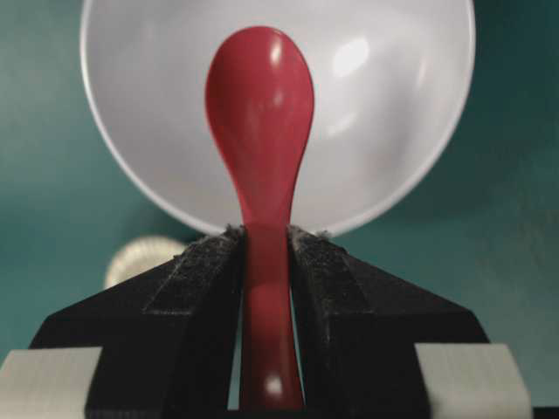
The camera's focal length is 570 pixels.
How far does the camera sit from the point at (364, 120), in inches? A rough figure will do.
Approximately 10in.

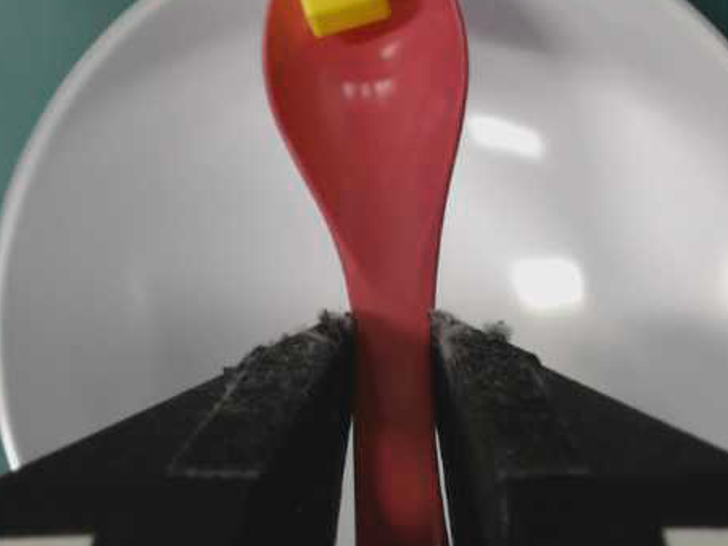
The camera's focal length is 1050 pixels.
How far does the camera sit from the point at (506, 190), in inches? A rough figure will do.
Approximately 10in.

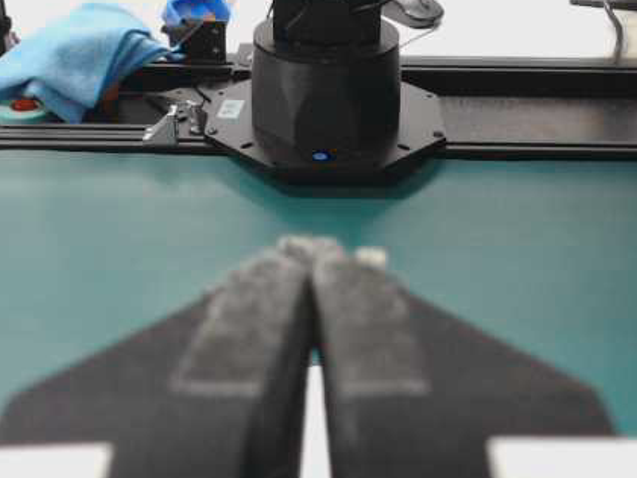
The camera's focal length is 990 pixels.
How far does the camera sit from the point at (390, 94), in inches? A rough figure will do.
Approximately 31in.

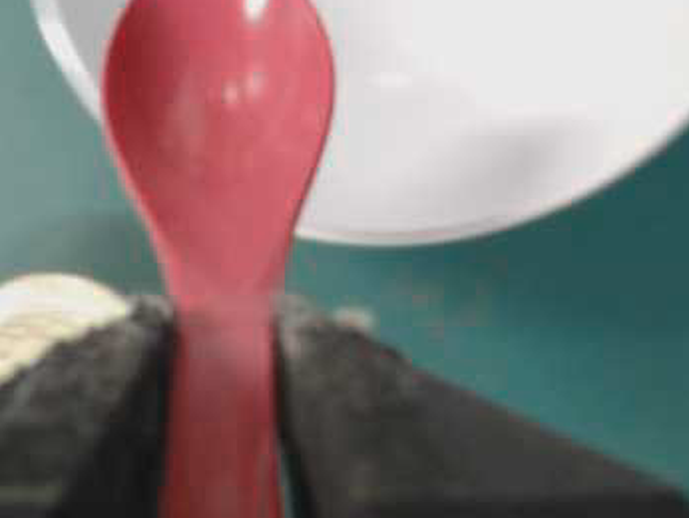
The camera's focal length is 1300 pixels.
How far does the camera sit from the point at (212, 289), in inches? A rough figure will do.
Approximately 6in.

